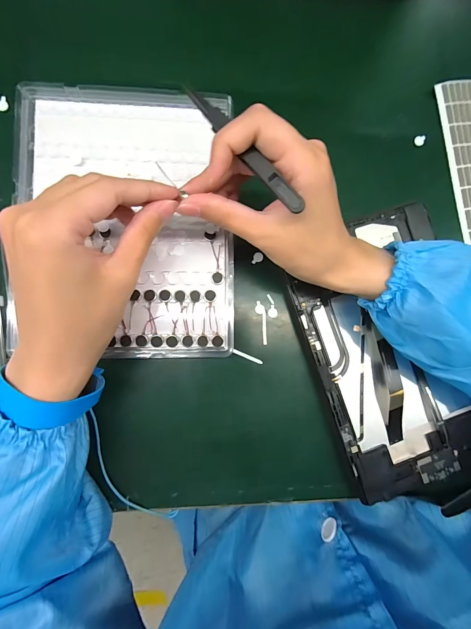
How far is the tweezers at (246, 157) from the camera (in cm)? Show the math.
Edge pixels: (184, 87), (302, 210)
Real size across the line of sight ≈ 10.3 cm
Size in the image = √((302 − 184)² + (210 − 87)²) = 170 px
Focal length ≈ 300 px
Depth = focal length × real size / size in the image = 300 × 10.3 / 170 = 18.2 cm
